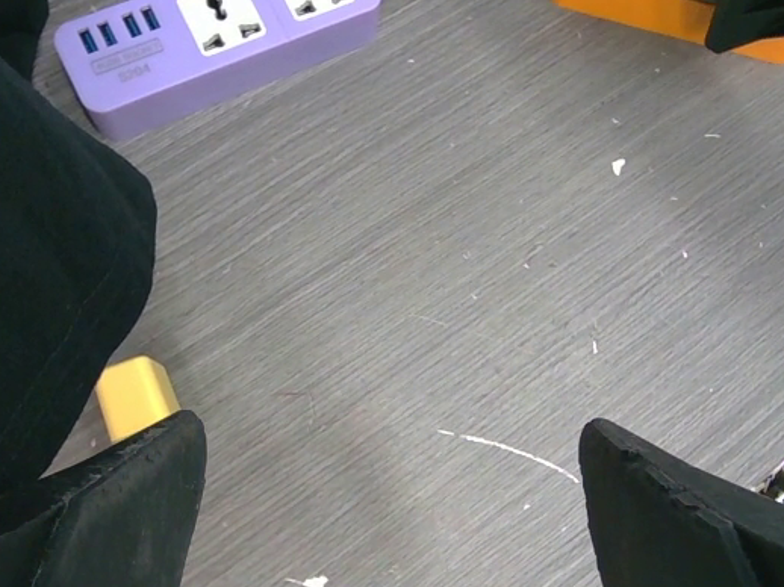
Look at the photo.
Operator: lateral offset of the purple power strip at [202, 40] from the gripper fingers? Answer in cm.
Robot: 9.4 cm left
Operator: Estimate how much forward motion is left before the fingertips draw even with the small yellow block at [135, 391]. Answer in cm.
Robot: 8.3 cm
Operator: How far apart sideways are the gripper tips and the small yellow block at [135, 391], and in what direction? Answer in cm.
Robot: 11.1 cm left
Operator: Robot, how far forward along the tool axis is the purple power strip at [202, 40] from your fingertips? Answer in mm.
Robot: 234 mm
